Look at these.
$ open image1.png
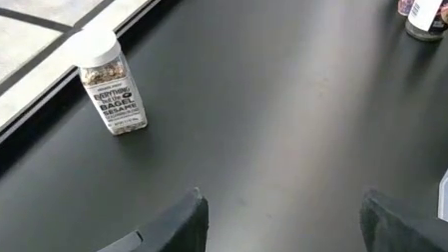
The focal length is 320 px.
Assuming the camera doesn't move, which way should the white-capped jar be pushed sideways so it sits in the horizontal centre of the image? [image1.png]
right
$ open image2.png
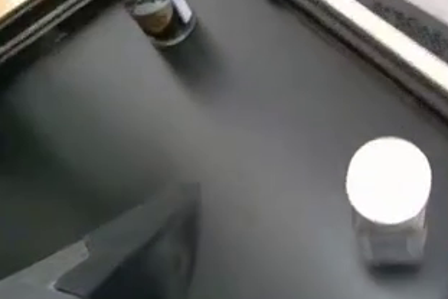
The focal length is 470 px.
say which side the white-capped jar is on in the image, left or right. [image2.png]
right
